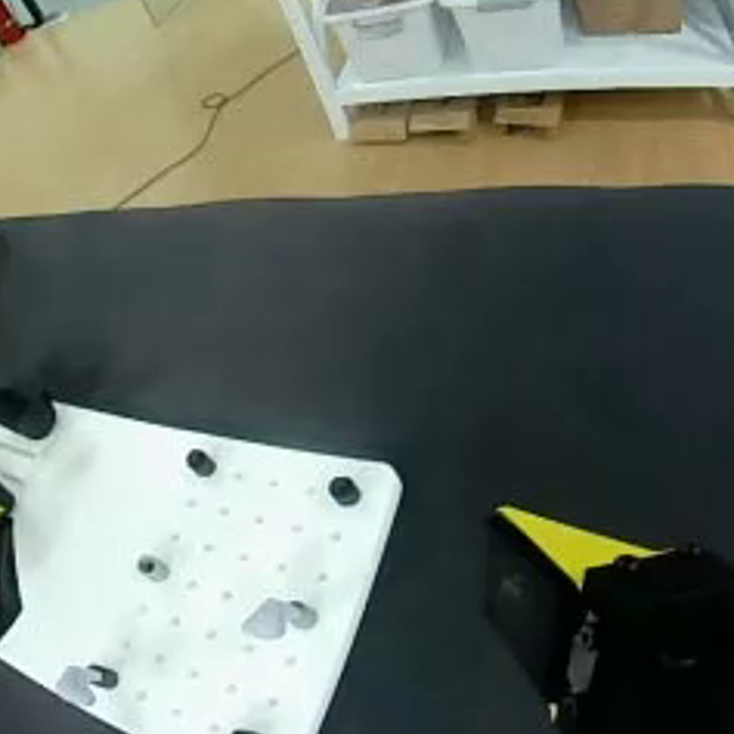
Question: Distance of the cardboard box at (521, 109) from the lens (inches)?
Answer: approx. 60.6 in

